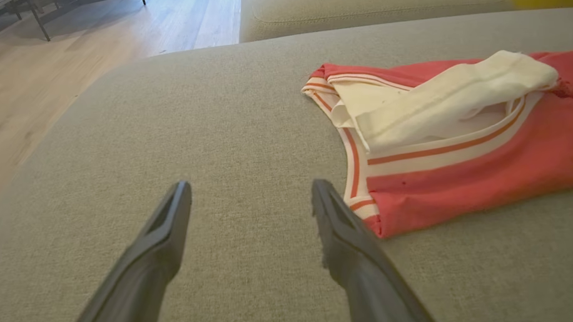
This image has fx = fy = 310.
What distance is pixel (43, 4) from the camera at? (Unit: cm) Digits only.

211

What depth would a depth sensor at the camera report for pixel (227, 167)? (Unit: cm) Digits only.

23

Estimate the camera's range to pixel (134, 121). (Unit: cm) Digits only.

29

